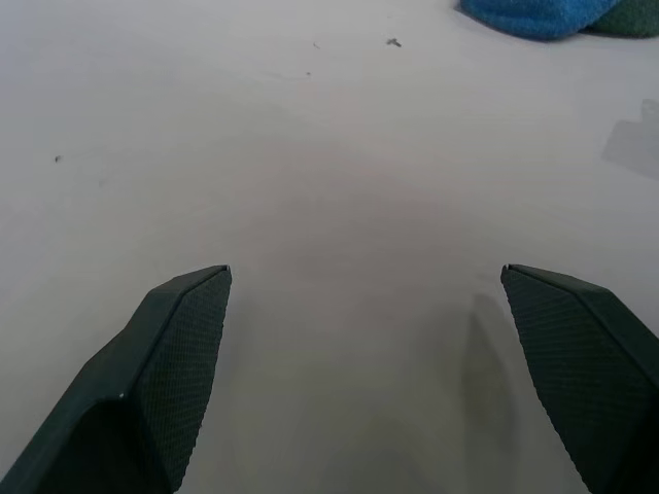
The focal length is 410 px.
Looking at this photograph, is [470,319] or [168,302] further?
[470,319]

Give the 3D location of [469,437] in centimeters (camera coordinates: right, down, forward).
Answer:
(2.9, 4.0, 8.4)

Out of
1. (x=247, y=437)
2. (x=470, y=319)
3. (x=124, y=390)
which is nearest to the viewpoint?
(x=124, y=390)

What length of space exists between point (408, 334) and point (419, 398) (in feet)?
0.05

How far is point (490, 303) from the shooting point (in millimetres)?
105

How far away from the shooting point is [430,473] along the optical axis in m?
0.08

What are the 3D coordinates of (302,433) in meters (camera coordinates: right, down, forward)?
(-0.006, 0.037, 0.080)

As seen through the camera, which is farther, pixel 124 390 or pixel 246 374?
pixel 246 374

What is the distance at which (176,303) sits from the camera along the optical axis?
0.235 feet

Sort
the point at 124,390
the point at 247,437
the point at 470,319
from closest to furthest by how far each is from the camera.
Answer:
the point at 124,390
the point at 247,437
the point at 470,319

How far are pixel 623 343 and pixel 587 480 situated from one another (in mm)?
25

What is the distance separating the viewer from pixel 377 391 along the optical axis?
0.09 m

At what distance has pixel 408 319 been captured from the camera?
101 mm

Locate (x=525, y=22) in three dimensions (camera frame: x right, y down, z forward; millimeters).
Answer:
(97, -112, 199)

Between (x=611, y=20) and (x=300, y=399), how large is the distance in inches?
9.45

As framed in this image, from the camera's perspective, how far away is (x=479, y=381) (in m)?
0.09

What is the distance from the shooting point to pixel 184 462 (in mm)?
68

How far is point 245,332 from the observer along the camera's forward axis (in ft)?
0.31

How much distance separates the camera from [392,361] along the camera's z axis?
3.70 inches

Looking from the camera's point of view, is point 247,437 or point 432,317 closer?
point 247,437

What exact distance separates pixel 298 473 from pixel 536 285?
6.1 centimetres

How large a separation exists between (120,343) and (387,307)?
0.06 m
